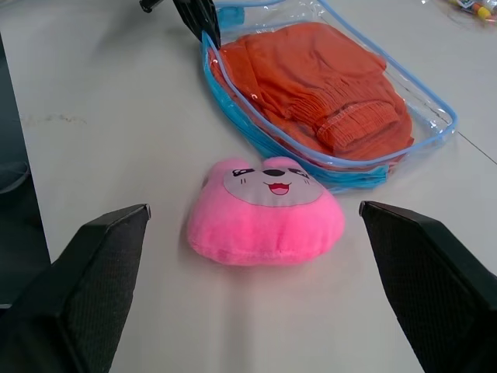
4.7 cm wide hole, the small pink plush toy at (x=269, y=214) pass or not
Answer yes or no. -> No
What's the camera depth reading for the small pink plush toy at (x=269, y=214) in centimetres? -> ~16.8 cm
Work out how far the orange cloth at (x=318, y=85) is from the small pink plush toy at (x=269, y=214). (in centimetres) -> ~17.1 cm
